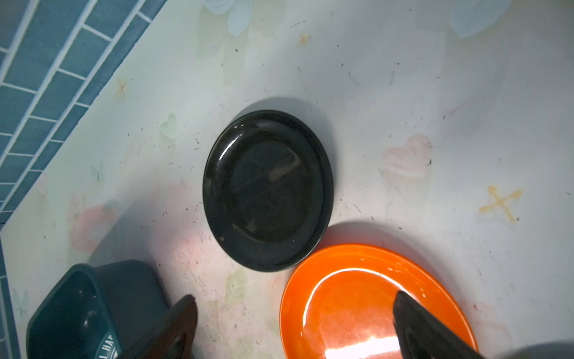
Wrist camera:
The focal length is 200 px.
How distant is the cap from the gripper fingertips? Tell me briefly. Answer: The camera can't see the cap from here.
The black plate at (x=267, y=189) sideways from the fingers: how far? Answer in a sentence. Answer: Seen from the wrist camera, the black plate at (x=267, y=189) is offset from the fingertips by 24 mm left.
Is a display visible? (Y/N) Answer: N
